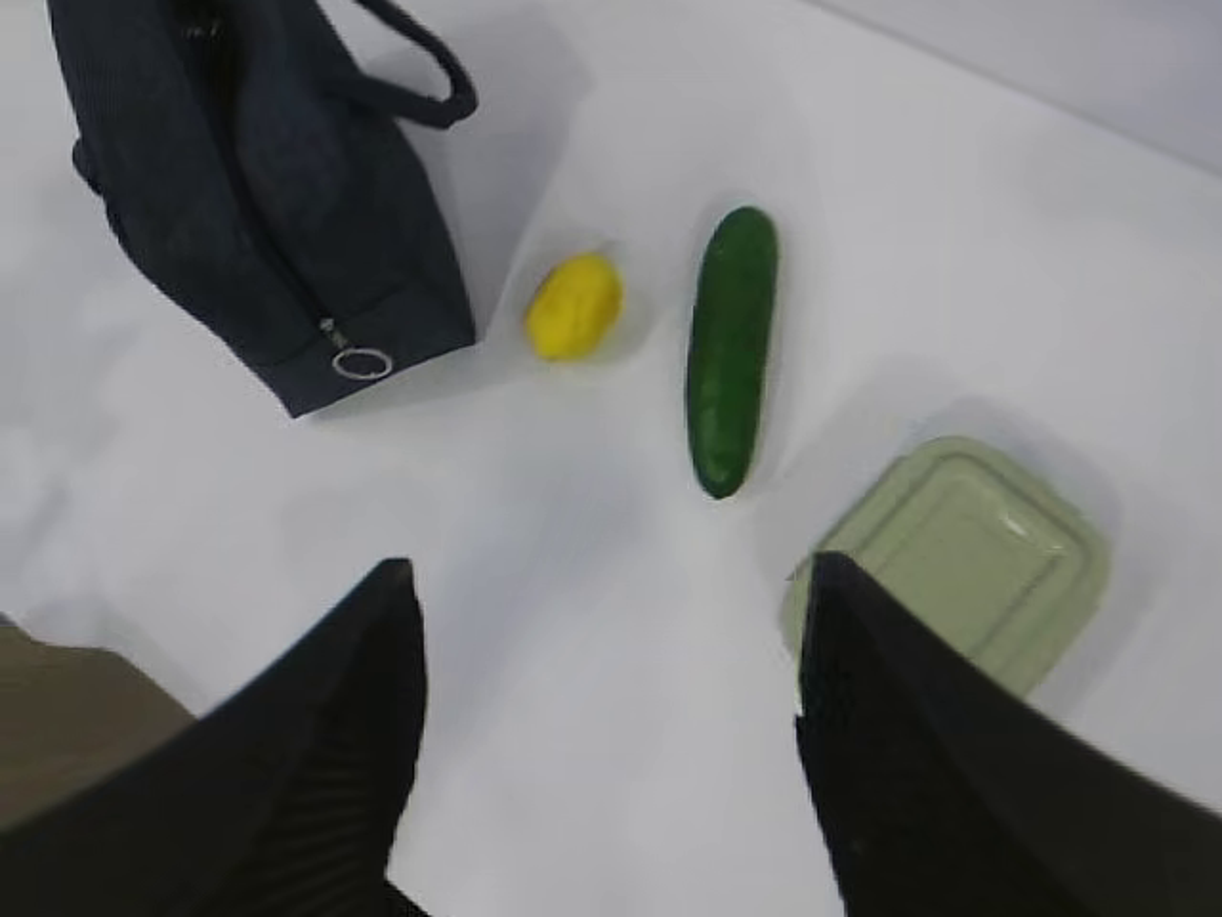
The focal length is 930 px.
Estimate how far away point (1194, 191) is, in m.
0.537
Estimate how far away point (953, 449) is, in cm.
45.6
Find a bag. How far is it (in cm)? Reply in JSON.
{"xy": [249, 161], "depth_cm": 41.1}
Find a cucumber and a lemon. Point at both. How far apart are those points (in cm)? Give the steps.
Cucumber: pixel (732, 323), depth: about 50.3 cm
Lemon: pixel (579, 300), depth: about 52.0 cm
Offset across the image: about 8.4 cm
Depth offset = 52.0 - 50.3 = 1.7 cm
Total distance = sqrt(offset across the image^2 + depth offset^2) = sqrt(8.4^2 + 1.7^2) = 8.6 cm
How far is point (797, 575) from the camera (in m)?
0.487
